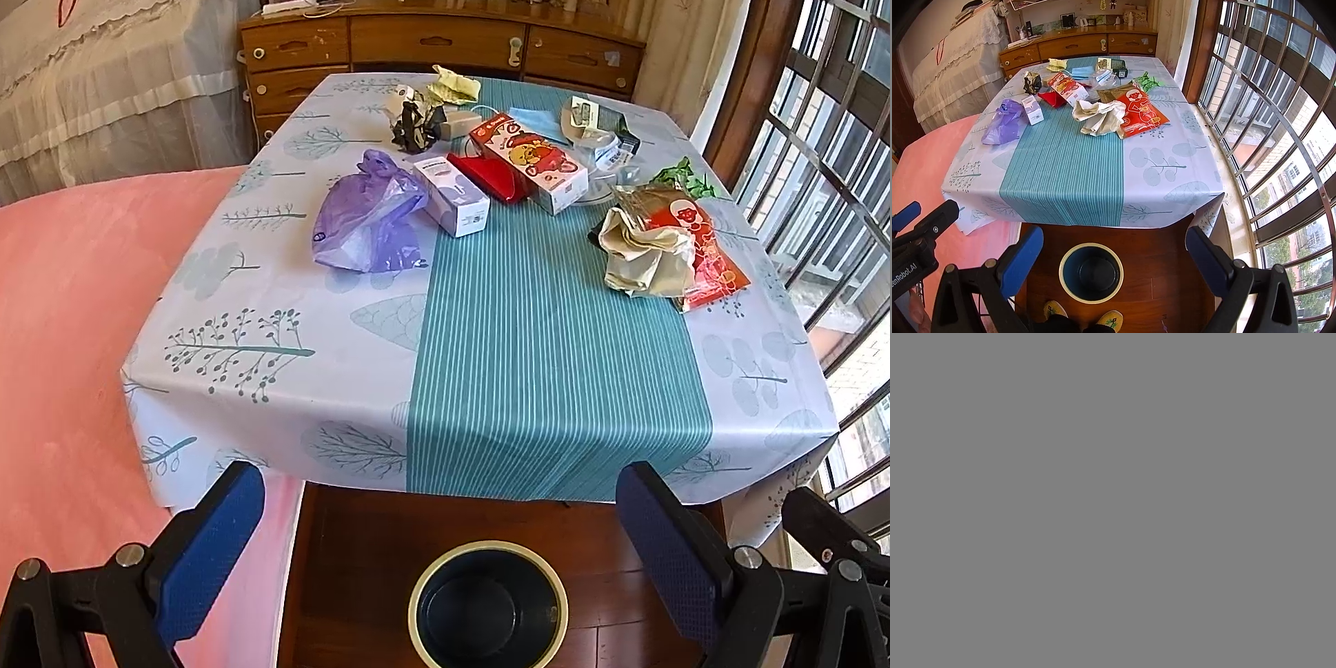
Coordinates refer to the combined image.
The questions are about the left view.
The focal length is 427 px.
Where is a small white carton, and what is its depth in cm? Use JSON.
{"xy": [453, 194], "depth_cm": 35.9}
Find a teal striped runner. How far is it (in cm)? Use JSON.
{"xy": [549, 334], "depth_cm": 31.4}
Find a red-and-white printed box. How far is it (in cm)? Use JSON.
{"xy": [528, 162], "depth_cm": 39.0}
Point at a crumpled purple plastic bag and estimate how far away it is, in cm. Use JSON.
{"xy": [366, 214], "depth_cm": 29.3}
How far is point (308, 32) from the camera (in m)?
0.914
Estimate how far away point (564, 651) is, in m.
0.673
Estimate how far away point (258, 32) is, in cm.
89.4
